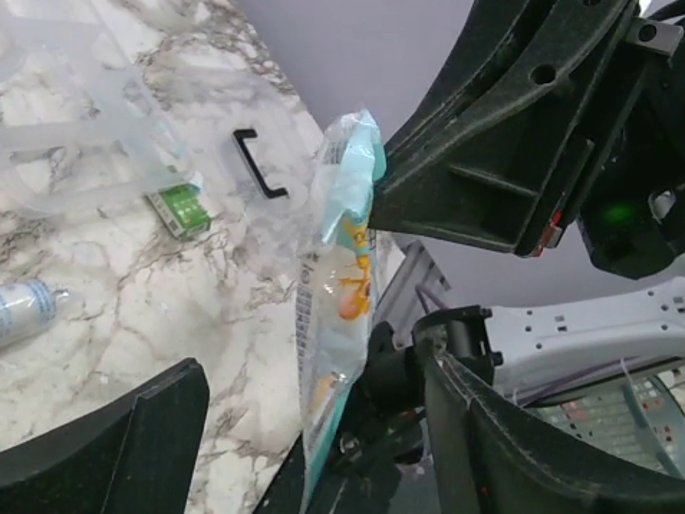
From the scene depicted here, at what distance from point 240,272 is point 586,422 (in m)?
0.627

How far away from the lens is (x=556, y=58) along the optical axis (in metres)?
0.195

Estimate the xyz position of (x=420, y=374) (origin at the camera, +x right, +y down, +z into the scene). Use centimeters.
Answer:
(7.4, 11.3, 53.4)

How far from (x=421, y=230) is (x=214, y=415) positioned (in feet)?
0.989

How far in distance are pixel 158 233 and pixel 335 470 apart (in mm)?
263

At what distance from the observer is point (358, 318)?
13.7 cm

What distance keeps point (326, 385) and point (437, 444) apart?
0.100 ft

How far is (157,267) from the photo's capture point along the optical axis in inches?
17.78

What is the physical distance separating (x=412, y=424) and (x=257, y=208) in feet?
0.915

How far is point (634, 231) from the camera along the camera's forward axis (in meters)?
0.311

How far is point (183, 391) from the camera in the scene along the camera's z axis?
0.126 metres

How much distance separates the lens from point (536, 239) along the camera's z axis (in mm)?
219

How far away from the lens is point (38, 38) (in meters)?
0.459

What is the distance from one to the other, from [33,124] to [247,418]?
0.910 feet

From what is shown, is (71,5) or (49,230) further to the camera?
(71,5)

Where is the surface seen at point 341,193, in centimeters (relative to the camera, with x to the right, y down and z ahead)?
(0.0, -1.6, 14.1)

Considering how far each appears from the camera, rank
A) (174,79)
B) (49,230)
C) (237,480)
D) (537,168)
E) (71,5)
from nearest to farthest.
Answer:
(537,168)
(49,230)
(237,480)
(71,5)
(174,79)

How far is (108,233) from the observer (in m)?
0.429

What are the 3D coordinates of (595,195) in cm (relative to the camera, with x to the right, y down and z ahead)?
(13.9, -3.3, 31.1)

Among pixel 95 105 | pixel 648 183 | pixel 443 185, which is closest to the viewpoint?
pixel 443 185

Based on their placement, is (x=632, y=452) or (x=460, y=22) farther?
(x=632, y=452)

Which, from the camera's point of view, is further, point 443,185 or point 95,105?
point 95,105

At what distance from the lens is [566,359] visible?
50.2cm
